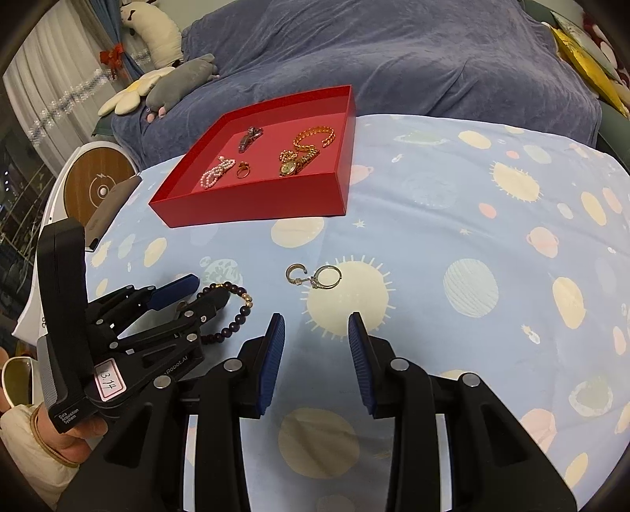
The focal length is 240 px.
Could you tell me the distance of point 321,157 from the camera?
0.28 metres

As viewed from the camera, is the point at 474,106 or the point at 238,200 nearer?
the point at 238,200

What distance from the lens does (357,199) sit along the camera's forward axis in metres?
0.23

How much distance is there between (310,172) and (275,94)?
613mm

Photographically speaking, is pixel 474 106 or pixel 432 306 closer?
pixel 432 306

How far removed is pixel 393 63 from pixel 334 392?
81.3cm

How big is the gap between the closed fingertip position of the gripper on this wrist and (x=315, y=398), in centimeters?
5.7

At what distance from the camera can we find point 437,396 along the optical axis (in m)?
0.06

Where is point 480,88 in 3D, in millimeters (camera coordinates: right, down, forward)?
(511, -517, 477)

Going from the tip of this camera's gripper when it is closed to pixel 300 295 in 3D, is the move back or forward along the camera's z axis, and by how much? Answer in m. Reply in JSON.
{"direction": "forward", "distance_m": 0.056}

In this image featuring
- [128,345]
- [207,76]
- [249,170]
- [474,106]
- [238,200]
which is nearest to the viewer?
[128,345]

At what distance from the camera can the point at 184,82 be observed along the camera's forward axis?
0.82 meters

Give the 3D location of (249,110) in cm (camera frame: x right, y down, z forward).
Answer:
(-11.7, -25.7, 36.3)

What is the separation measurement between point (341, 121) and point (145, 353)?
36.7 cm

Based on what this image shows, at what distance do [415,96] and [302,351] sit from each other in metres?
0.75

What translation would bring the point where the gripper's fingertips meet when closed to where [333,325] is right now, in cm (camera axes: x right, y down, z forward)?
(1.2, 1.3, 3.6)

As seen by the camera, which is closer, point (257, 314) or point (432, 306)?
point (432, 306)

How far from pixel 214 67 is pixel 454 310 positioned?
147.5 cm

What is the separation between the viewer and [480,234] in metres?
0.17

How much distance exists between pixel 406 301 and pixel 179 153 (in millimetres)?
1110

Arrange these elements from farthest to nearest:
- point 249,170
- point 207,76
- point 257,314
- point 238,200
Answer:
1. point 207,76
2. point 249,170
3. point 238,200
4. point 257,314

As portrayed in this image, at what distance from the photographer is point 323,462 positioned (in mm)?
111

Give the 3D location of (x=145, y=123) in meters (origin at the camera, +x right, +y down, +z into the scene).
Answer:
(-0.861, -0.670, 0.866)

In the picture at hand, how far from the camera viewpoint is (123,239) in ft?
1.05

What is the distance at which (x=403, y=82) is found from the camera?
554mm

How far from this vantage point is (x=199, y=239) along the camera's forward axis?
25.5 centimetres

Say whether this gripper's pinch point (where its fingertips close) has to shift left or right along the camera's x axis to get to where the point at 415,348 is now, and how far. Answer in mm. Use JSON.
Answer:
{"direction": "right", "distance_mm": 65}
